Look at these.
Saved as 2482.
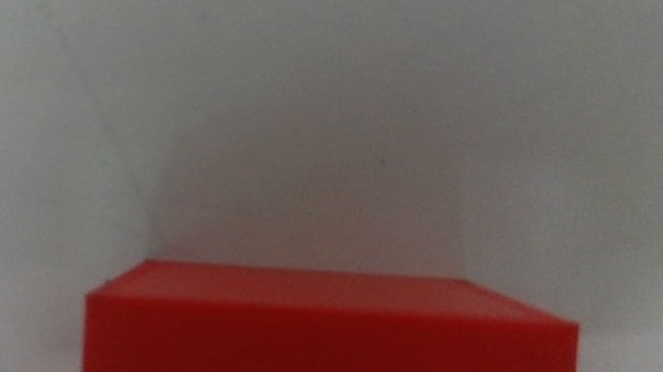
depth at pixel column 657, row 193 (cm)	15
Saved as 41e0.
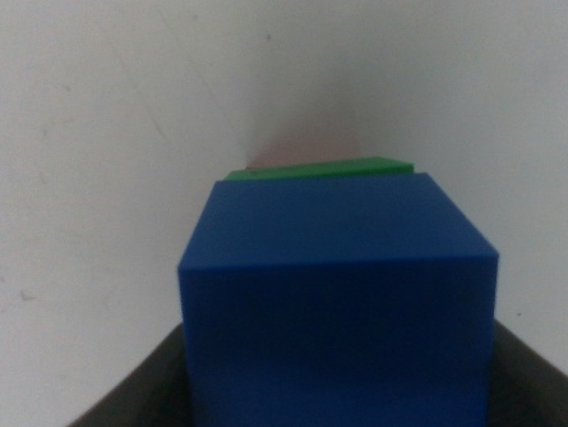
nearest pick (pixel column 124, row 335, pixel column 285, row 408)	pixel column 285, row 408
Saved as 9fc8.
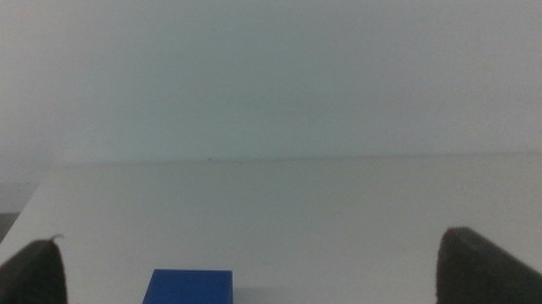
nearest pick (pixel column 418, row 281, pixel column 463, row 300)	pixel column 463, row 300
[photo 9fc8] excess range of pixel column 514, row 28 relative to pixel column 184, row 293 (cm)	24
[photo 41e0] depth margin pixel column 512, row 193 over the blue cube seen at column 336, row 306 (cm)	14
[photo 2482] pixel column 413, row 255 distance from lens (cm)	14
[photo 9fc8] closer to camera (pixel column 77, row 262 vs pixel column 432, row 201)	pixel column 77, row 262
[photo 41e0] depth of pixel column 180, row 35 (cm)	23
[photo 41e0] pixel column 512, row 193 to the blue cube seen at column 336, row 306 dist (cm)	17
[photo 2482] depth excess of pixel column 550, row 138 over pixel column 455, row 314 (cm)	4
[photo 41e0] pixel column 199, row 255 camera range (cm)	11
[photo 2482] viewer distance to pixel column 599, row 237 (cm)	14
